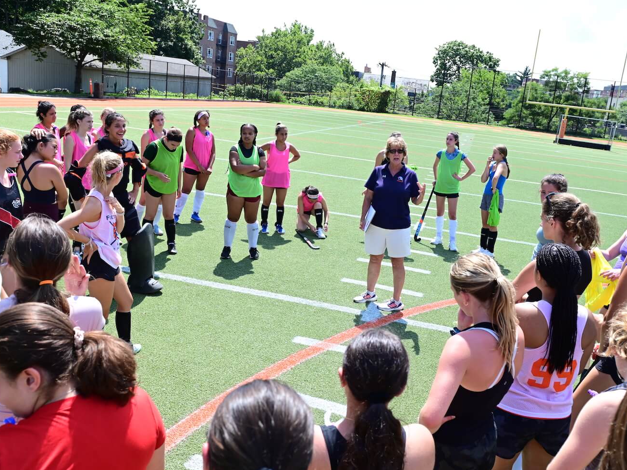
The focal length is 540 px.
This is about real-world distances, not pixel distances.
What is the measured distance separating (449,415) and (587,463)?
624 millimetres

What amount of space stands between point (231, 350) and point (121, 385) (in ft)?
11.6

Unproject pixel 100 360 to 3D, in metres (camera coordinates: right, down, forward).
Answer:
(-0.72, 0.43, 1.88)

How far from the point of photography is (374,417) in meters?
1.88

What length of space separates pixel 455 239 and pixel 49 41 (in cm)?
3989

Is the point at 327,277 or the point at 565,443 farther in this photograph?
the point at 327,277

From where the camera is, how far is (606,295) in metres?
4.52

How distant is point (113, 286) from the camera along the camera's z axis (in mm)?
4789

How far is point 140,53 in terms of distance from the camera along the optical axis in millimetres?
45508

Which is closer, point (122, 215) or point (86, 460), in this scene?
point (86, 460)

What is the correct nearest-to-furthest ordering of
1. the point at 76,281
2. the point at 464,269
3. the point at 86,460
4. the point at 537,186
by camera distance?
the point at 86,460 < the point at 464,269 < the point at 76,281 < the point at 537,186

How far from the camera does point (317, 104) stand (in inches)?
2220

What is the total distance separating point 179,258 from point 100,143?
1.92 m

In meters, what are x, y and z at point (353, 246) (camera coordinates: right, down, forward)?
(0.69, 0.19, 9.35)

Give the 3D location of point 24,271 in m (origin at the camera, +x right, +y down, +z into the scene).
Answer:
(-1.38, 0.17, 2.66)

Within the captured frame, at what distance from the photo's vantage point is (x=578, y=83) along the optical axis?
161 feet

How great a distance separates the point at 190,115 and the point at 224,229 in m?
21.8

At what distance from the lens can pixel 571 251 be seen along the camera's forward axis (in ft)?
9.66

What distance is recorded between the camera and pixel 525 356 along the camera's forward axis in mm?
3011

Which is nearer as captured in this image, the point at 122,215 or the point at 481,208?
the point at 122,215

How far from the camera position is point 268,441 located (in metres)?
1.47

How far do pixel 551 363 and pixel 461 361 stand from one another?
772mm

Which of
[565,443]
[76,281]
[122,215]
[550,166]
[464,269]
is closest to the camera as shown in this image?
[565,443]
